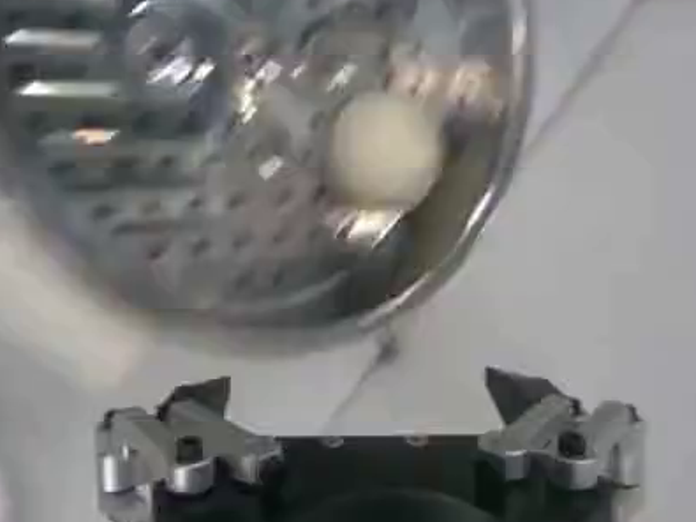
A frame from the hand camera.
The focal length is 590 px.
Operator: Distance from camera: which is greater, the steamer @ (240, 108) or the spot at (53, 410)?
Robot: spot at (53, 410)
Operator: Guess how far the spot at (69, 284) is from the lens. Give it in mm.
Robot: 414
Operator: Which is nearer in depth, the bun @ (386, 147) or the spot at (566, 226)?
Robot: bun @ (386, 147)
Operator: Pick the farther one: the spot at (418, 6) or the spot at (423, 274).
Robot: spot at (418, 6)
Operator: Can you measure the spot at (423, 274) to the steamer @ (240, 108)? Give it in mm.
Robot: 139
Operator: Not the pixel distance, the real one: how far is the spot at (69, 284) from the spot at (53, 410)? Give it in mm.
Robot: 91
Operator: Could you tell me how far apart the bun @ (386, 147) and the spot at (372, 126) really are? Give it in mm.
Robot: 17
